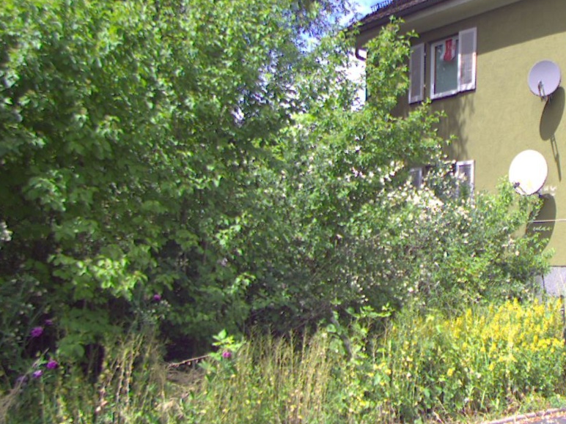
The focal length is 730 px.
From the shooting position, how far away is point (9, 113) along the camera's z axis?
20.1 feet

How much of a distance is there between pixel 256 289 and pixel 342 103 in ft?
8.30

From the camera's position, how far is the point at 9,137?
5356 millimetres

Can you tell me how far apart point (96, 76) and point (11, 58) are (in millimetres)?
583

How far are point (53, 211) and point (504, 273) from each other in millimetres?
6610

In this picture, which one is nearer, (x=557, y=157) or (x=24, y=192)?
(x=24, y=192)

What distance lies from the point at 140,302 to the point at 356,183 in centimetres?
273

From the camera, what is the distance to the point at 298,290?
23.9 feet

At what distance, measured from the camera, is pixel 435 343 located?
655cm

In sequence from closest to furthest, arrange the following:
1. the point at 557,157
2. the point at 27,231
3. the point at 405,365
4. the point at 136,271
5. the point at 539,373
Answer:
1. the point at 136,271
2. the point at 27,231
3. the point at 405,365
4. the point at 539,373
5. the point at 557,157

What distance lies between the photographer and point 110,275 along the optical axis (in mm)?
5015

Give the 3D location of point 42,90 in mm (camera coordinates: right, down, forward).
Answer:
(-1627, -790, 5258)

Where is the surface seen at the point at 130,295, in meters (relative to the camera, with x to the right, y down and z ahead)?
(-0.97, 0.53, 4.83)

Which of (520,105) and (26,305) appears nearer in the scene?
(26,305)

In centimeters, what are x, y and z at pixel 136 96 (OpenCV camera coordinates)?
(-109, -84, 575)

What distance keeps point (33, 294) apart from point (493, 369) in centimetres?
406

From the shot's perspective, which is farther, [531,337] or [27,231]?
[531,337]

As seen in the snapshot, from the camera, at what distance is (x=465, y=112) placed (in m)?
15.3

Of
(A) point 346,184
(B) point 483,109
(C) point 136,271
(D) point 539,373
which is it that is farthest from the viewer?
(B) point 483,109

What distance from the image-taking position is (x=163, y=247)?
6548 millimetres

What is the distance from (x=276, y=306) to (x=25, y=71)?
3398mm

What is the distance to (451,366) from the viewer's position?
6279mm

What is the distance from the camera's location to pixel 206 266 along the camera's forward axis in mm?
6195
